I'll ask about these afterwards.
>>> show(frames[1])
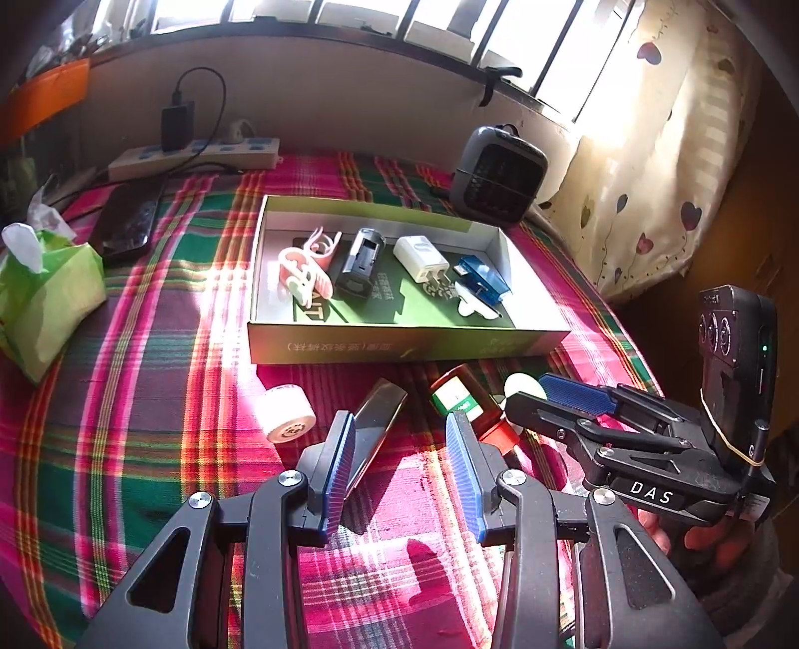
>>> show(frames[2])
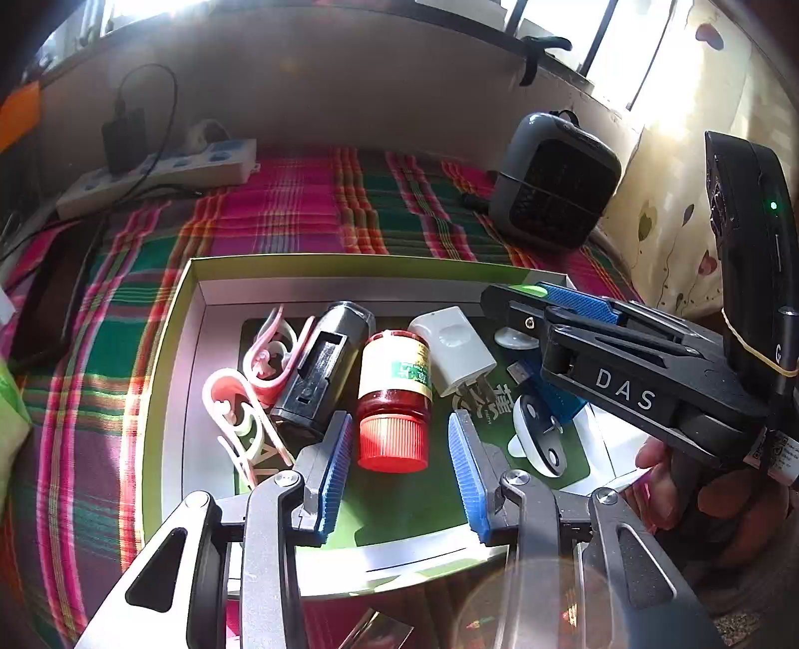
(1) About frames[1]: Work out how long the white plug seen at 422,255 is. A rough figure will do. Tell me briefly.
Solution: Around 5 cm long.
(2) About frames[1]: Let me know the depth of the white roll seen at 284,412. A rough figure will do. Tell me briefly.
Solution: Approximately 13 cm.
